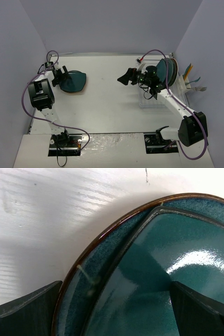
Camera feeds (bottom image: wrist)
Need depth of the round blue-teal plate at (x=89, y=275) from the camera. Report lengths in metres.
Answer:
~0.117 metres
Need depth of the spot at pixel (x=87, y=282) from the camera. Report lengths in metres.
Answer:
~0.117 metres
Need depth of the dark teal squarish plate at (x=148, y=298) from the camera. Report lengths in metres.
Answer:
~0.130 metres
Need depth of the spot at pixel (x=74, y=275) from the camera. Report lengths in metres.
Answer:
~0.116 metres
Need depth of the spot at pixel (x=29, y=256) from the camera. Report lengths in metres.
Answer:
~0.140 metres
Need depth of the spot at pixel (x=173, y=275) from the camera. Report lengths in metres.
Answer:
~0.129 metres
